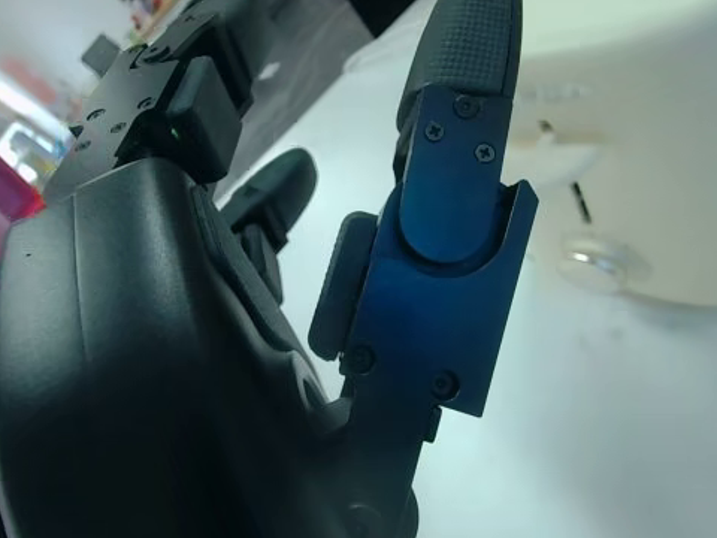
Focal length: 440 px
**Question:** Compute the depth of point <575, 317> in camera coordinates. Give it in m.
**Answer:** Roughly 0.227 metres

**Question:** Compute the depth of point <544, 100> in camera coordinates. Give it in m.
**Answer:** Roughly 0.139 metres

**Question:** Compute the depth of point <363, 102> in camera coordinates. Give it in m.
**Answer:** Roughly 0.473 metres

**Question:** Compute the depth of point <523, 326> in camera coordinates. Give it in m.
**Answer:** Roughly 0.240 metres

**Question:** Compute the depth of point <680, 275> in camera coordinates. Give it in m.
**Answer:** Roughly 0.181 metres

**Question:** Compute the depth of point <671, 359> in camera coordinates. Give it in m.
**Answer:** Roughly 0.194 metres

